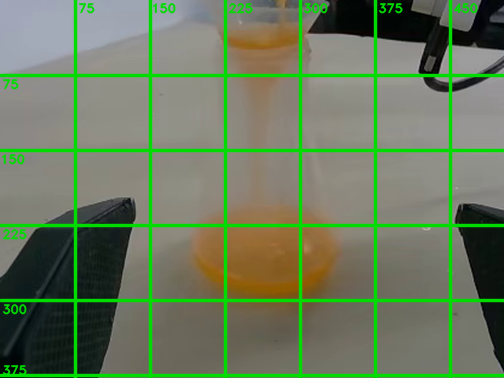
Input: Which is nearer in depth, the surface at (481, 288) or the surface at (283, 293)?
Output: It's the surface at (481, 288).
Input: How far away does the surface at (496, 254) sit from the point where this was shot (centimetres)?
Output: I'd say 8.5 centimeters.
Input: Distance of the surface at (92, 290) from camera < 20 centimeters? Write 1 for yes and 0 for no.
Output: 1
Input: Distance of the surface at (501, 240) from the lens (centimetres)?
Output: 8.4 centimeters or so.
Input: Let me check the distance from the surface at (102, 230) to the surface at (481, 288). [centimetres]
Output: They're about 7.2 centimeters apart.
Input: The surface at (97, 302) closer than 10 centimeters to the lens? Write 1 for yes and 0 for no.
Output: 1
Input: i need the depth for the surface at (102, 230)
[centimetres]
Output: Roughly 8.2 centimeters.
